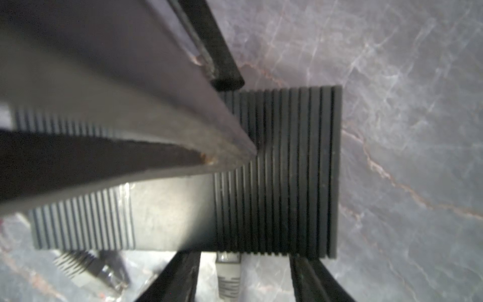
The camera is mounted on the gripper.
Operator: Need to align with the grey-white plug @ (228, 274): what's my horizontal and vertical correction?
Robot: Move the gripper 0.7 centimeters to the left and 0.4 centimeters down.
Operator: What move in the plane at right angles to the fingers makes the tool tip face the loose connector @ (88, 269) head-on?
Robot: Go 9.7 centimeters to the left and 2.6 centimeters down.
